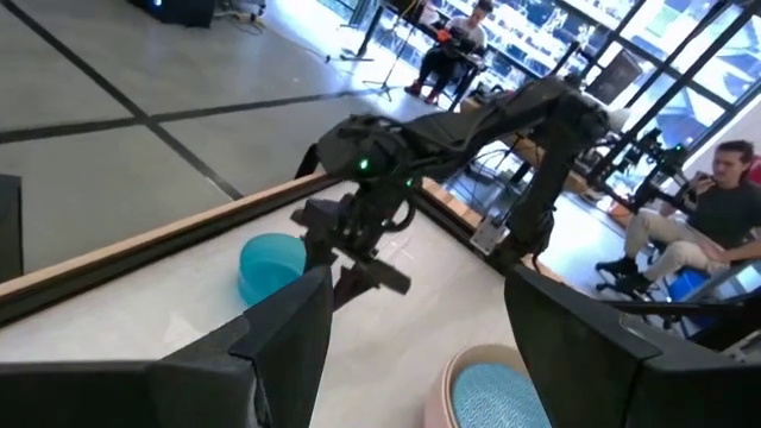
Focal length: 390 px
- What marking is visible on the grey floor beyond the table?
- Dark intersecting lines
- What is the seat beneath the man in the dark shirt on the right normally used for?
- It is normally used for a person to sit on.
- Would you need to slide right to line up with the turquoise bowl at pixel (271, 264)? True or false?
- false
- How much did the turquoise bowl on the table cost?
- The price of the turquoise bowl cannot be determined from the photo.
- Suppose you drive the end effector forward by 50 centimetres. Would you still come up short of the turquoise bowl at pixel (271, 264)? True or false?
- false
